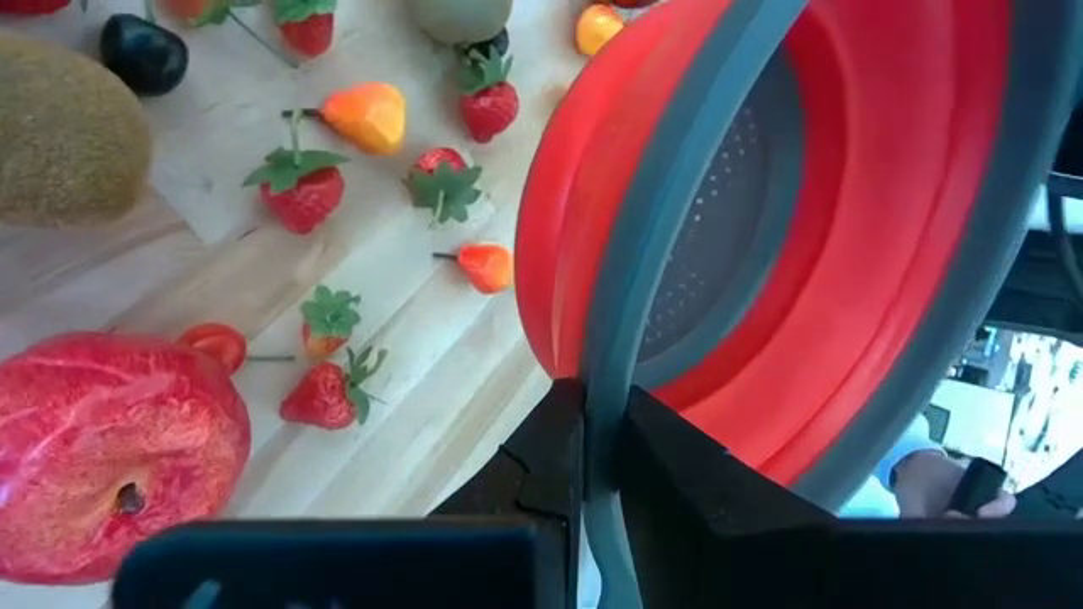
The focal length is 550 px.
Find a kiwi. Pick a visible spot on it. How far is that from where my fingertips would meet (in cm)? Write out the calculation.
Where the fingertips would meet: at (597, 405), depth ≈ 11.0 cm
Kiwi: at (73, 120), depth ≈ 14.4 cm
Forward = object depth - fingertip depth = 14.4 - 11.0 = 3.4 cm
Right of the fingertips ≈ -13.6 cm
Down from the fingertips ≈ -6.9 cm
Distance = √(forward² + right² + down²) = √(3.4² + (-13.6)² + (-6.9)²) = 15.6 cm
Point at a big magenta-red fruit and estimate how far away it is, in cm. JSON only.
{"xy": [126, 432], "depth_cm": 15.7}
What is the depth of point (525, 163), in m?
0.354
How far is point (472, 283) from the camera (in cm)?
33.2
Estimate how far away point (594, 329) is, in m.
0.091
